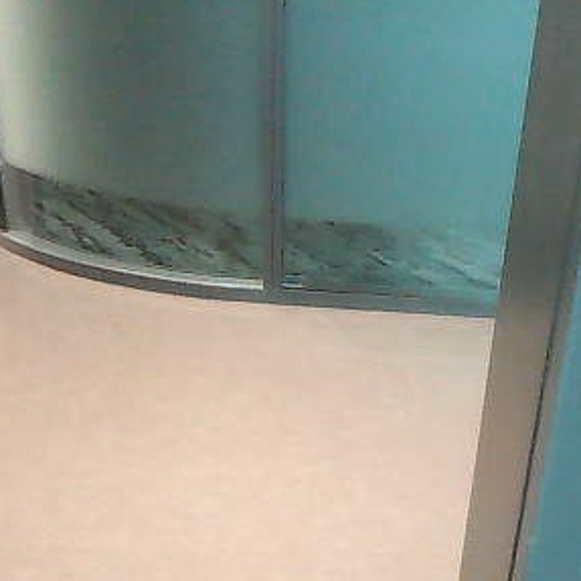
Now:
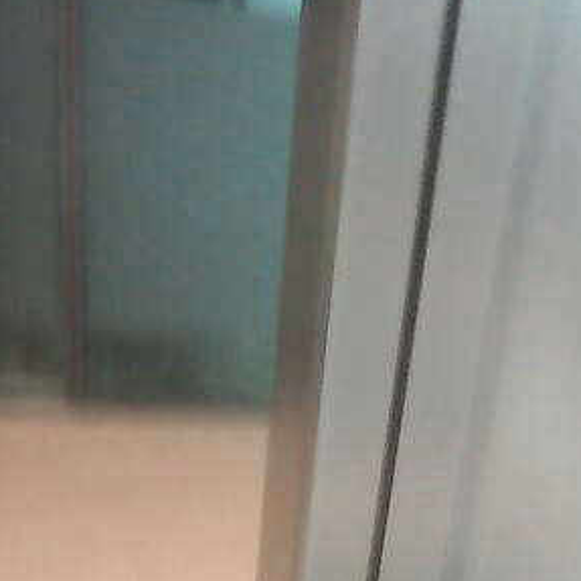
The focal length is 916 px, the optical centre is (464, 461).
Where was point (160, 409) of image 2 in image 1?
[352, 303]
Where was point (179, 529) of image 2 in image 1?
[368, 411]
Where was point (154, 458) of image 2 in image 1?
[346, 346]
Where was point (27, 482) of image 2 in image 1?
[227, 361]
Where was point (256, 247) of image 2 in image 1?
[452, 133]
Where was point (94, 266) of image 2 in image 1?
[294, 152]
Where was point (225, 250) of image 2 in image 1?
[422, 135]
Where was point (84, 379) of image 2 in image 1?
[281, 270]
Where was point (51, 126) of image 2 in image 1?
[257, 3]
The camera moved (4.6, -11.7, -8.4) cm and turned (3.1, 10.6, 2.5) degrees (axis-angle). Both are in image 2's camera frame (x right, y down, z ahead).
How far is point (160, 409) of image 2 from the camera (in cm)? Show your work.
In image 1: (352, 303)
Lens distortion: small
Without the rotation = (352, 303) rotated by (-3.1, -10.6, -2.5) degrees = (170, 357)
Parallax in y = 357 − 409 = -52 px
Pixels from centre = 357 − 461 = -104 px
Depth = (focal length × move down − pixels from centre × move ahead) ÷ parallax = (916 × (-11.7) − (-104) × (-8.4)) ÷ (-52) = (-10717.2 − 873.6) ÷ (-52) = -11590.8 ÷ (-52) = 222.9 cm
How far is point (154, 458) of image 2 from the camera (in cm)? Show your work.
In image 1: (346, 346)
Lens distortion: small
Without the rotation = (346, 346) rotated by (-3.1, -10.6, -2.5) degrees = (164, 402)
Parallax in y = 402 − 458 = -56 px
Pixels from centre = 402 − 461 = -59 px
Depth = (focal length × move down − pixels from centre × move ahead) ÷ parallax = (916 × (-11.7) − (-59) × (-8.4)) ÷ (-56) = (-10717.2 − 495.6) ÷ (-56) = -11212.8 ÷ (-56) = 200.2 cm
